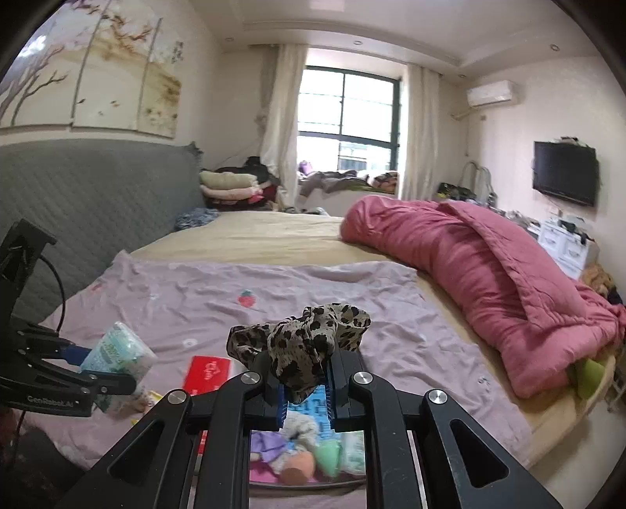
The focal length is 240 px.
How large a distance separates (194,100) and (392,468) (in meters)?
2.77

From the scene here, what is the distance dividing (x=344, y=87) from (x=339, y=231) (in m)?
3.07

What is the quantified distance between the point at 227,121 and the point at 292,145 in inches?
37.07

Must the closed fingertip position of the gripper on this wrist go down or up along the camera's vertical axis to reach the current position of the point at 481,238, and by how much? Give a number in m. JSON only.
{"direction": "up", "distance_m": 0.134}

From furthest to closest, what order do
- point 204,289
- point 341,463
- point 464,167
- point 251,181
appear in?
point 464,167
point 251,181
point 204,289
point 341,463

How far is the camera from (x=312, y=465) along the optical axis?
231 mm

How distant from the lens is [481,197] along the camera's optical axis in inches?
105.19

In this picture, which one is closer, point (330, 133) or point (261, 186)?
point (261, 186)

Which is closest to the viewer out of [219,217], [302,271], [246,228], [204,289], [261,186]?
[204,289]

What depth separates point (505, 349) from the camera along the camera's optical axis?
1.305 feet

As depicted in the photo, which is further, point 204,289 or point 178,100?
point 178,100

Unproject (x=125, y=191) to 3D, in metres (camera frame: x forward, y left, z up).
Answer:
(0.905, 0.919, 0.380)

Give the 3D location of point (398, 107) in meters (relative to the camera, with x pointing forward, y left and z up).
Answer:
(3.168, -1.492, 2.651)

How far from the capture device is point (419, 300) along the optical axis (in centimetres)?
72.4

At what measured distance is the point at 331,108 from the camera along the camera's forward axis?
3.19 metres

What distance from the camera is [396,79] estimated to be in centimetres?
289.1

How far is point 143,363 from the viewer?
155 mm

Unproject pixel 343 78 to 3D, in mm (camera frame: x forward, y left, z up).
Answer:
(2965, -556, 3024)

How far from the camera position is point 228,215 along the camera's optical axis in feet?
5.87

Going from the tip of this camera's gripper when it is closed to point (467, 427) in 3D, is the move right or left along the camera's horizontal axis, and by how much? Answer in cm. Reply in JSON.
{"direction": "right", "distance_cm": 4.5}

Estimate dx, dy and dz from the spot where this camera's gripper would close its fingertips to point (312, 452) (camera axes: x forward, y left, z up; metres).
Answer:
(0.127, -0.003, -0.213)

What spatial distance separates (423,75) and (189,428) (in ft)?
12.62

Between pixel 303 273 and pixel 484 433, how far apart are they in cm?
81.5

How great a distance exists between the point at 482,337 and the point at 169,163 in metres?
1.90

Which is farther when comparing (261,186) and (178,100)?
(261,186)

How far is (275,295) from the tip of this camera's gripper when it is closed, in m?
0.59

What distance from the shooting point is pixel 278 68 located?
2222 mm
